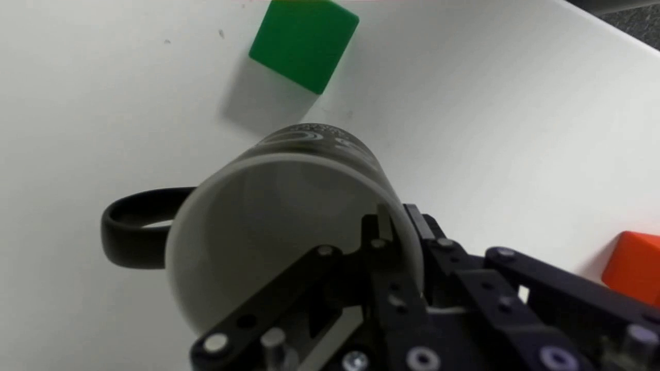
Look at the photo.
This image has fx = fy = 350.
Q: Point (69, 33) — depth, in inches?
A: Depth: 10.1 in.
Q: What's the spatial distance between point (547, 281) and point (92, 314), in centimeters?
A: About 37.9 cm.
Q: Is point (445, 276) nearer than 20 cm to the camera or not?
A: yes
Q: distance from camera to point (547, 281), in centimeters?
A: It's roughly 10.6 cm from the lens.
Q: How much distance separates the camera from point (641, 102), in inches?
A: About 10.2 in from the camera.
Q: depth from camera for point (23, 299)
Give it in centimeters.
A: It's about 33.2 cm away.
